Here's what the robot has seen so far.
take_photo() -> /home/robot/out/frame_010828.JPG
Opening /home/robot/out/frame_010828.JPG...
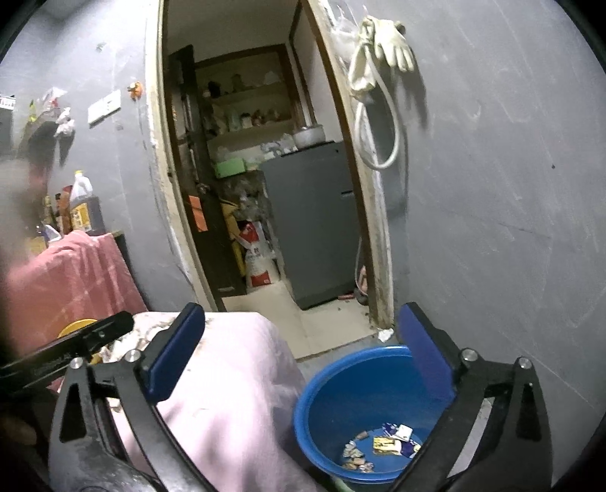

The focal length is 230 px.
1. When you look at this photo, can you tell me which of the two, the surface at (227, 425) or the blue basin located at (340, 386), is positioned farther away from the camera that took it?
The blue basin located at (340, 386).
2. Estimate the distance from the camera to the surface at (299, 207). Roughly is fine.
1152 millimeters.
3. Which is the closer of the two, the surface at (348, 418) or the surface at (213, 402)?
The surface at (213, 402).
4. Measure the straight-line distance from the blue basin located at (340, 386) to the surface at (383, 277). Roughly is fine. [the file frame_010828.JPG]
620 millimeters.
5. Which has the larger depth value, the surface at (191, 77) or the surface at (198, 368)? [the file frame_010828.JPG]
The surface at (191, 77).
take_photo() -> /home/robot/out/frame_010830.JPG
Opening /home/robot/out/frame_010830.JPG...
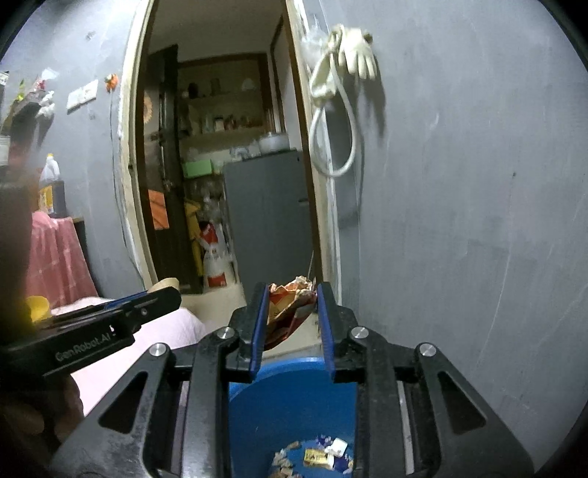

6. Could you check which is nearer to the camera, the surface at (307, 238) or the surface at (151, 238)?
The surface at (151, 238).
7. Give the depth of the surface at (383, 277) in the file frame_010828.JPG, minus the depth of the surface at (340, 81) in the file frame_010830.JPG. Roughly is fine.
324 millimeters.
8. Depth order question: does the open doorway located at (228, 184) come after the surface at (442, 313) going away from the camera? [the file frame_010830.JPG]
Yes.
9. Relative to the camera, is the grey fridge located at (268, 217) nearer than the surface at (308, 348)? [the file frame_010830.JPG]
No.
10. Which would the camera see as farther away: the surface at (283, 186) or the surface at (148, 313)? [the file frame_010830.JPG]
The surface at (283, 186).
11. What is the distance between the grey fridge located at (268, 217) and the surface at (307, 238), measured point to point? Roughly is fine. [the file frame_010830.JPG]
244 millimeters.
